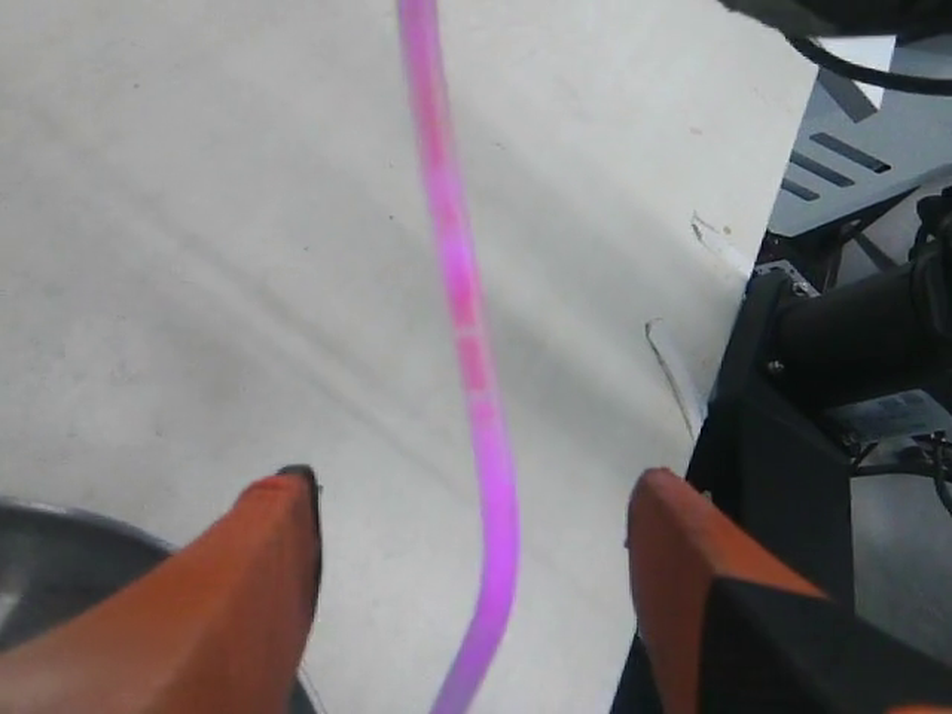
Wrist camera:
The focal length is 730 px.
[request] Distance from the jaw tips to the thin flexible stick @ (427, 103) along the approach axis (centimeters)? Tell me briefly.
[reply] Still 29.5 cm.
[request] Left or right: where is the thin flexible stick @ (427, 103) relative to the jaws? Tell me briefly.
[reply] Going by the photo, left.
[request] How should the TCP move vertically in its camera image, up or down, to point straight at the thin flexible stick @ (427, 103)? Tell me briefly.
[reply] Needs to go up.
